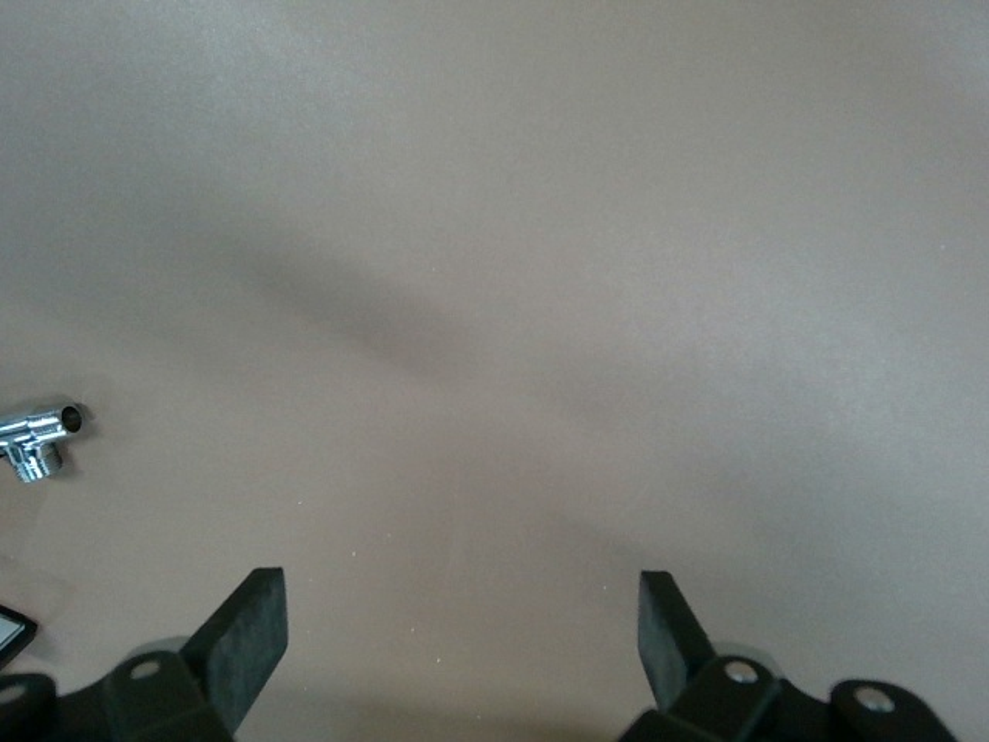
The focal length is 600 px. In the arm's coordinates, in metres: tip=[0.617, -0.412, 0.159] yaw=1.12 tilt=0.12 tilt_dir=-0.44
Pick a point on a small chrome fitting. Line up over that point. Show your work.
Small chrome fitting: pixel (28, 436)
Spot straight below the gripper: (479, 430)
Error right in the image ≈ -0.233 m
Error up in the image ≈ 0.005 m
Image right, in the arm's axes = (cos(yaw), sin(yaw)) = (cos(1.12), sin(1.12)) = (0.436, 0.900)
Image up, in the arm's axes = (-sin(yaw), cos(yaw)) = (-0.900, 0.436)
Move = error right · image right + error up · image up = -0.233 · (0.436, 0.900) + 0.005 · (-0.900, 0.436) = (-0.106, -0.208) m
New position = tip + move = (0.617, -0.412) + (-0.106, -0.208) = (0.511, -0.620) m
Distance to move = √((-0.106)² + (-0.208)²) = 0.233 m
Lined up to begin with (within 0.02 m)? 0.233 ≥ 0.02, so no
